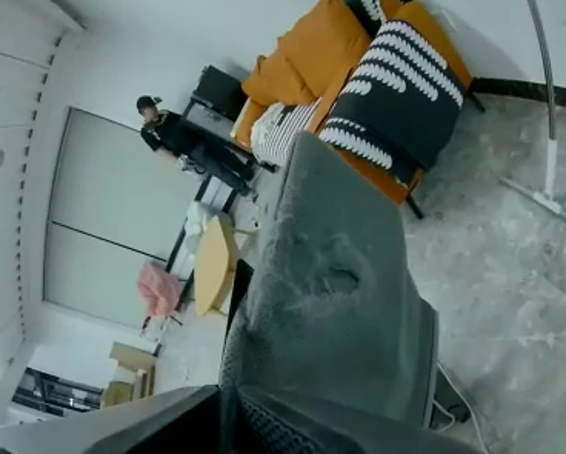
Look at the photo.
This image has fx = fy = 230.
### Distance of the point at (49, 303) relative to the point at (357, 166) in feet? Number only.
16.7

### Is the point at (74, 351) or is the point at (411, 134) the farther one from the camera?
point at (74, 351)

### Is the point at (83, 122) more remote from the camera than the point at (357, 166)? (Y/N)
Y

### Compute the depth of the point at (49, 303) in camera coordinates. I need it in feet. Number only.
9.0

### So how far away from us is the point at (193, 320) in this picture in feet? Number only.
9.2

